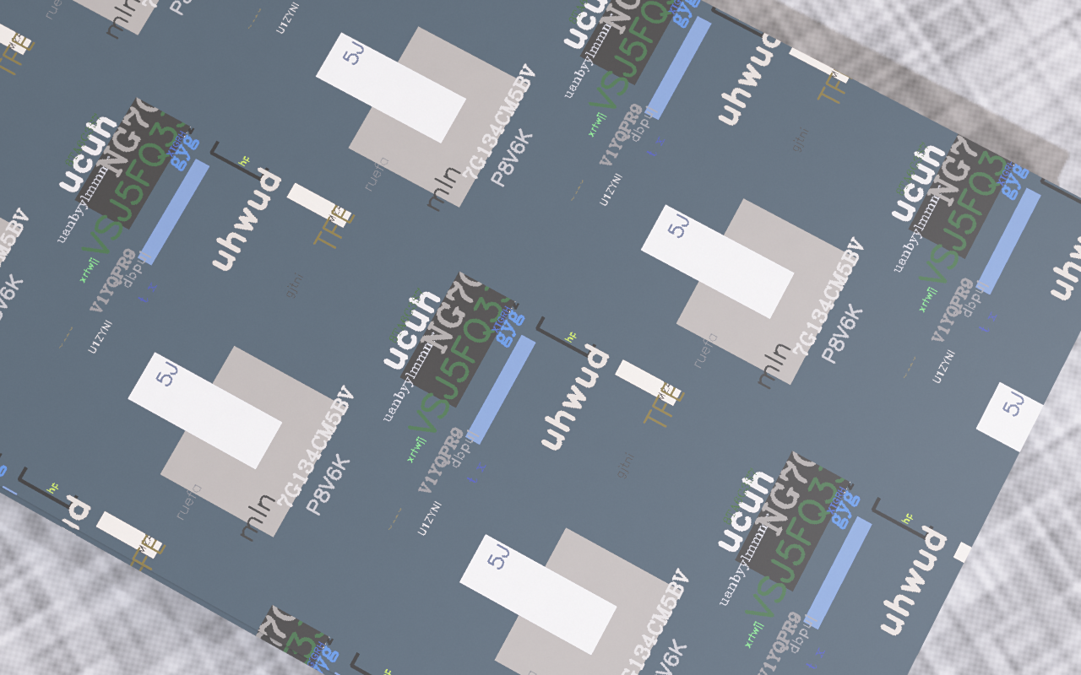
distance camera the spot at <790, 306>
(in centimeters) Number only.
24.0
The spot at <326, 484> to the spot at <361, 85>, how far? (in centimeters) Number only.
6.3
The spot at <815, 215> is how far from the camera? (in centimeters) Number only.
24.2
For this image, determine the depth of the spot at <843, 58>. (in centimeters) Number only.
26.8
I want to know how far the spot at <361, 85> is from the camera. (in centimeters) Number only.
24.5
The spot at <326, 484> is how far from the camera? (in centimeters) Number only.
23.6
